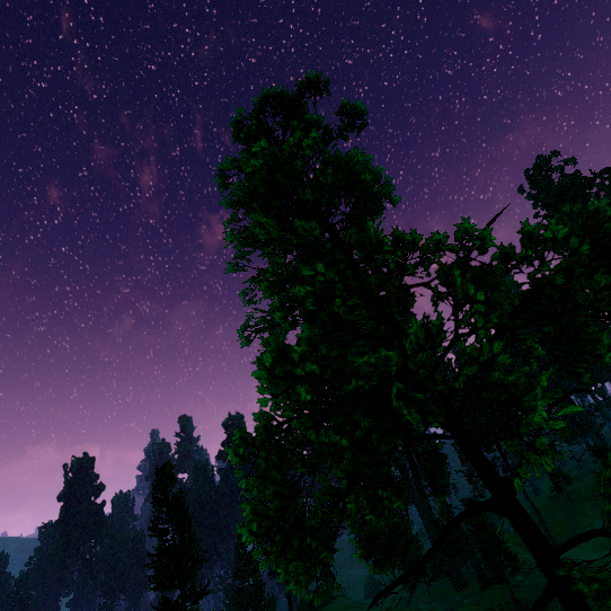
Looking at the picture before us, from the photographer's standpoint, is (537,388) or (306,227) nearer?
(537,388)

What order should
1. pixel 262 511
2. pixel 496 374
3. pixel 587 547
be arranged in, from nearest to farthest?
pixel 496 374 < pixel 262 511 < pixel 587 547

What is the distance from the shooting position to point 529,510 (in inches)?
2190

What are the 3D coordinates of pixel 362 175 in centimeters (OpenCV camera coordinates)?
(125, -288, 801)

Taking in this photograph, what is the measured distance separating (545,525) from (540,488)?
1329 inches

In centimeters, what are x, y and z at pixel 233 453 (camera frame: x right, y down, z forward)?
(-109, 224, 543)

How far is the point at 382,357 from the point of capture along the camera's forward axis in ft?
14.9

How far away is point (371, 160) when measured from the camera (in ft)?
36.2

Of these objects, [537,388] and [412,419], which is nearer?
[537,388]

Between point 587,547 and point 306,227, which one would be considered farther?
point 587,547

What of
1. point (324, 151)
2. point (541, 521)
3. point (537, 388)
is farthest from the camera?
point (541, 521)

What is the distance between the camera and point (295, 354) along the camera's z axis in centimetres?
409

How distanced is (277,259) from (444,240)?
9.45ft

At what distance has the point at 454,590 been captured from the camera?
114ft

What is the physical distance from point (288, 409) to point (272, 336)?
863mm

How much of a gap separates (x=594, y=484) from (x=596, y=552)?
70.1 feet

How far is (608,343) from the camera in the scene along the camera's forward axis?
5884 millimetres

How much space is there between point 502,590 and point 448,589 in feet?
26.6

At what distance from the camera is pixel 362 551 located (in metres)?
8.80

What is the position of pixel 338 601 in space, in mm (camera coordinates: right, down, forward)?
(3840, 34393, 41825)

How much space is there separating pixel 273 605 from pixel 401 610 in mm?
32350

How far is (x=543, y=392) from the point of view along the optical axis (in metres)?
3.45

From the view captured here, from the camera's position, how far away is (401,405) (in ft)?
13.7
